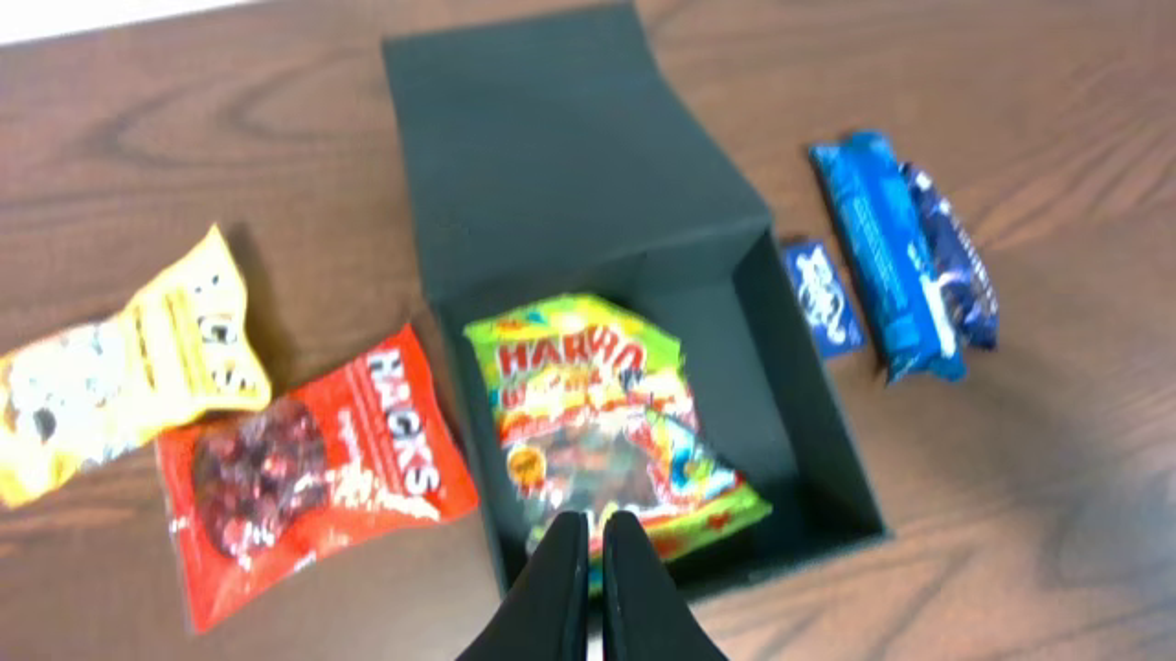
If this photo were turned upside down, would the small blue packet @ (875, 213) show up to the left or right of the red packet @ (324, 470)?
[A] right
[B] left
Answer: [B]
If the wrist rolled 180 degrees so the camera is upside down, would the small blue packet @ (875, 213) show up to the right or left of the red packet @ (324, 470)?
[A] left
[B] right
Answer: [A]
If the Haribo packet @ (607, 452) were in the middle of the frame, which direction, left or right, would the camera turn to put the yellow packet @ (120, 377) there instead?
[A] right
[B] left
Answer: [B]
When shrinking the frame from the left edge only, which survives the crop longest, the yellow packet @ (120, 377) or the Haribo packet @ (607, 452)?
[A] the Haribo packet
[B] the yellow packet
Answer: [A]
